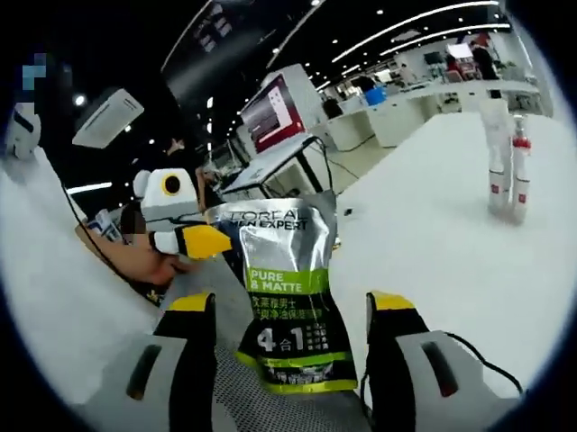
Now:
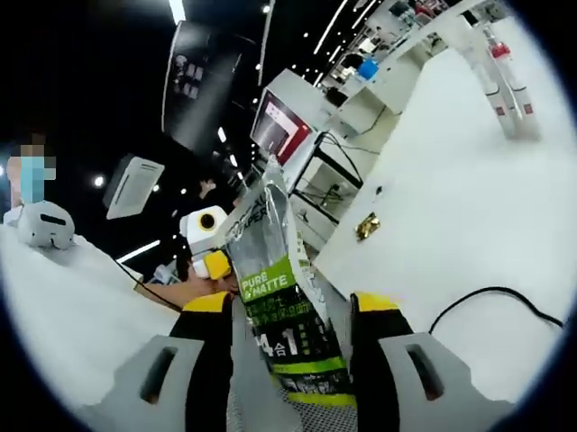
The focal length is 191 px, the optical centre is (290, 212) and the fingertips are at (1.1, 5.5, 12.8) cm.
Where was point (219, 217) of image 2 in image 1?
[185, 184]
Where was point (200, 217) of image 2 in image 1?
[166, 177]
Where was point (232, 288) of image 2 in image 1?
[176, 264]
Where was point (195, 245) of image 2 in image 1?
[157, 208]
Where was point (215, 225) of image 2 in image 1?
[180, 191]
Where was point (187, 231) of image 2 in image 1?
[147, 188]
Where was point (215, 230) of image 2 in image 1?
[178, 198]
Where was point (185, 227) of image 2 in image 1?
[145, 182]
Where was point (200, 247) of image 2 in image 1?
[162, 213]
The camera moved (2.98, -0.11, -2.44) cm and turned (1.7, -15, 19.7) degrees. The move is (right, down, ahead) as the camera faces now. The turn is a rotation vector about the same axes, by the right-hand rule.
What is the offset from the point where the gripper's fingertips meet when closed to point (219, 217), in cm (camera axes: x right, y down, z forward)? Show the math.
In image 1: (185, 184)
Lens distortion: too large to triangulate
Depth by eye ≈ 27.3 cm
Right of the camera ≈ -10.6 cm
Down from the camera ≈ 0.7 cm
From the fingertips = (right, down, depth) − fingertips = (-10.6, 0.7, 27.3) − (1.1, 5.5, 12.8) = (-11.7, -4.8, 14.5) cm
Between the fingers? no
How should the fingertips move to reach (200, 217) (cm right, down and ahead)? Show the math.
In image 1: (166, 177)
Lens distortion: too large to triangulate
Depth by eye ≈ 26.2 cm
Right of the camera ≈ -13.3 cm
Down from the camera ≈ 0.7 cm
From the fingertips = (right, down, depth) − fingertips = (-13.3, 0.7, 26.2) − (1.1, 5.5, 12.8) = (-14.4, -4.8, 13.4) cm
Between the fingers? no
